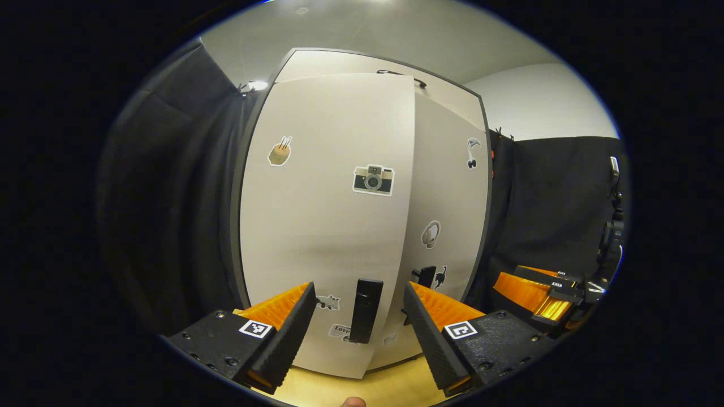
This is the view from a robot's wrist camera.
Query: If you measured from the camera, would the spot at <285, 210> or the spot at <224, 116> be closer? Return JSON.
Result: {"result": "spot at <285, 210>"}
Query: Distance of the spot at <367, 171> relative to the spot at <224, 116>? (Unit: mm) Return JSON.
Result: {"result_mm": 832}
Query: Estimate the true distance between the spot at <285, 146> and the spot at <510, 225>. (Unit: mm) Return JSON.
Result: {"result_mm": 1200}
Query: How far does the spot at <271, 109> lie from the point of view of this shot? (Unit: mm) Return JSON.
Result: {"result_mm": 211}
Query: Which of these two is further from the camera: the spot at <510, 225>, the spot at <312, 161>? Return JSON.
Result: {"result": "spot at <510, 225>"}
